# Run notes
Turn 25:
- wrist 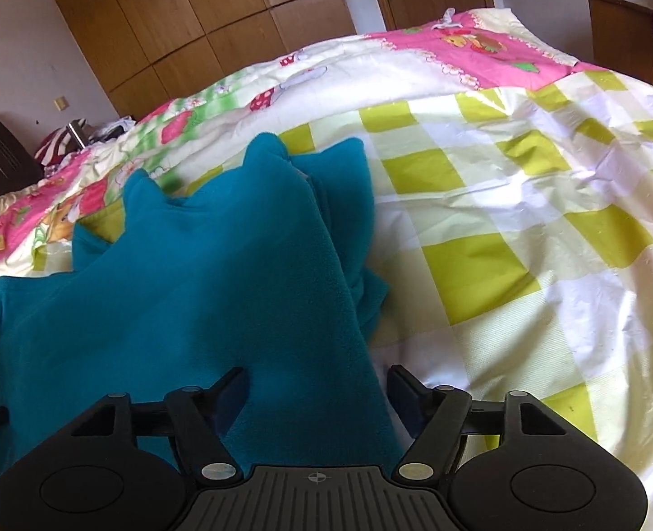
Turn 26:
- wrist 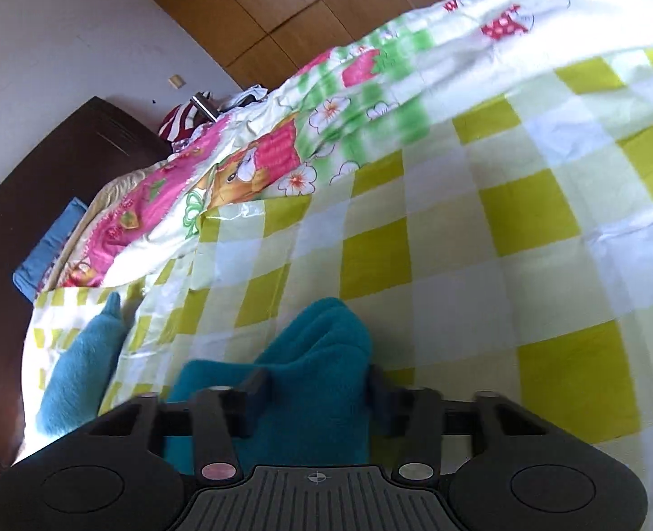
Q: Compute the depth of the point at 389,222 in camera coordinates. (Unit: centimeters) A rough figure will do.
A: 25 cm
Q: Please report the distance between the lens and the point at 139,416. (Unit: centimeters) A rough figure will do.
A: 7 cm
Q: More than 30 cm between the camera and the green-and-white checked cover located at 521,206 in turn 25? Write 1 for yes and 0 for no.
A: 0
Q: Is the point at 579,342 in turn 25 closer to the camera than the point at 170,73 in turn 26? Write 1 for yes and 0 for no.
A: 1
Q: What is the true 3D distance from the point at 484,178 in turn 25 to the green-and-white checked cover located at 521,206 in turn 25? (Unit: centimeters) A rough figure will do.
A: 4 cm
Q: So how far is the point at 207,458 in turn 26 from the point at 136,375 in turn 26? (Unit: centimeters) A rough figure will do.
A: 39 cm
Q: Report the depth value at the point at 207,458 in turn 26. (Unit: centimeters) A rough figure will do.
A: 6 cm
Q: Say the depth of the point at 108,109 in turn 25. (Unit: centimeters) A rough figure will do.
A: 181 cm
